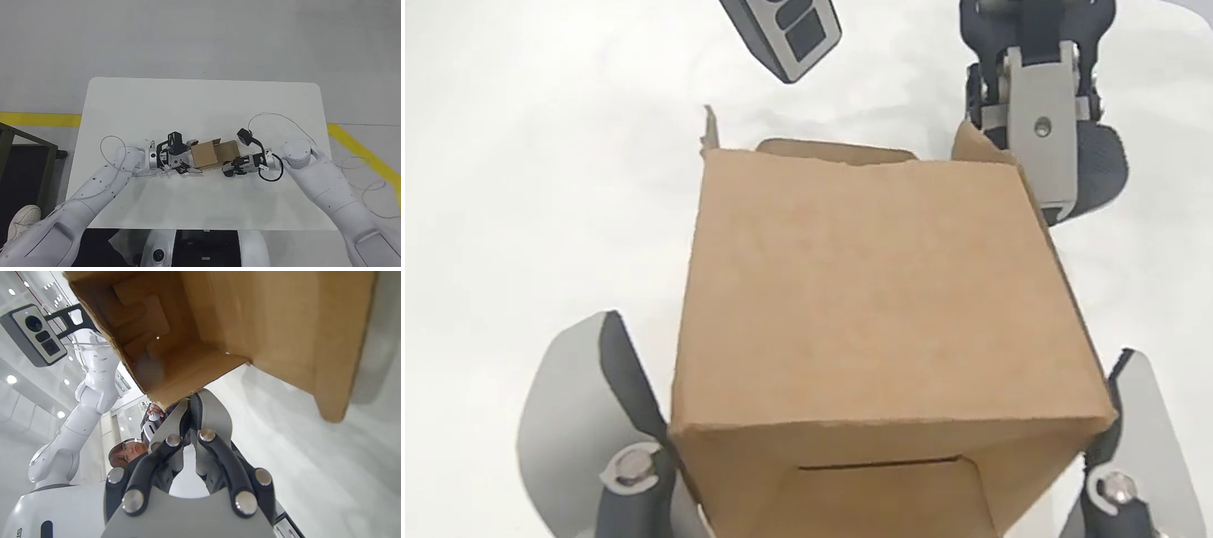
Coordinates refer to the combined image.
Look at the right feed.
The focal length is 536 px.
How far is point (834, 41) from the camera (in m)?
0.22
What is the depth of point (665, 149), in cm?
25.7
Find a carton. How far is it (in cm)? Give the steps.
Position in the image: (871, 302)
Edges: (678, 337), (1094, 353)
Size in pixels = sqrt((1094 - 678)^2 + (353 - 337)^2) = 416 px
Real size: about 8.0 cm
Depth = focal length * real size / size in pixels = 536 * 8.0 / 416 = 10.3 cm
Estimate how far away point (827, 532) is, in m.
0.14
